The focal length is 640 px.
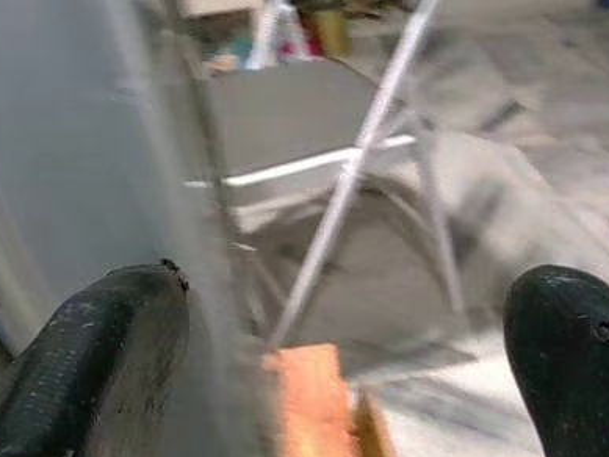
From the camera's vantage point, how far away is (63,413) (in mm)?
61

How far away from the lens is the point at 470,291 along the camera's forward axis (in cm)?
117.1

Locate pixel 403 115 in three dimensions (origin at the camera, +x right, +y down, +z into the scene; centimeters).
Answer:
(13.7, -15.6, 88.9)

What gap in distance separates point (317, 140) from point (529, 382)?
83.1 cm

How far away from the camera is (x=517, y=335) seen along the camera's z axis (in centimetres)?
9.9

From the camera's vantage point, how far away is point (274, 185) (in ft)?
2.850

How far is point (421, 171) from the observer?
947mm

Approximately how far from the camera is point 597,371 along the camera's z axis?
73 mm

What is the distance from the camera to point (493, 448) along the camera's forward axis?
93.0 centimetres

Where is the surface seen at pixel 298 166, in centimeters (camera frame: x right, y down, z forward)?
(-0.8, -8.3, 87.2)

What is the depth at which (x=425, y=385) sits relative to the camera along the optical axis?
1020 mm

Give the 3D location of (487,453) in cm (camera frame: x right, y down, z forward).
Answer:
(27.3, 33.6, 92.5)

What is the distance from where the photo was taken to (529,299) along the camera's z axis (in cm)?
9.5

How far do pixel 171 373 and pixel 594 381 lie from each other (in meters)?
0.060
